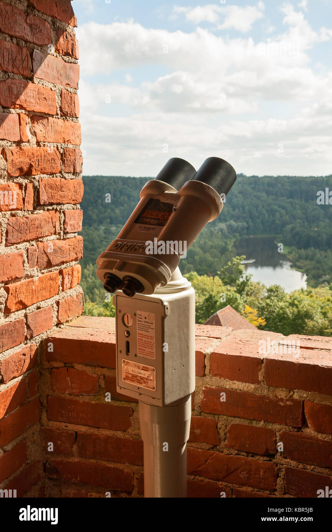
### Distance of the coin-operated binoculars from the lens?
1.33 m.

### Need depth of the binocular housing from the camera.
1.31 m.

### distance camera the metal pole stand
1.43 m.

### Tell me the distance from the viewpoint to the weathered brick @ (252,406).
1.65 m.

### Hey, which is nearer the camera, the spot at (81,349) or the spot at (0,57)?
The spot at (0,57).

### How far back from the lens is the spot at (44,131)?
1.78 m.

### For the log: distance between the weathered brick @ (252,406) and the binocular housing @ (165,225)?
0.69 m.

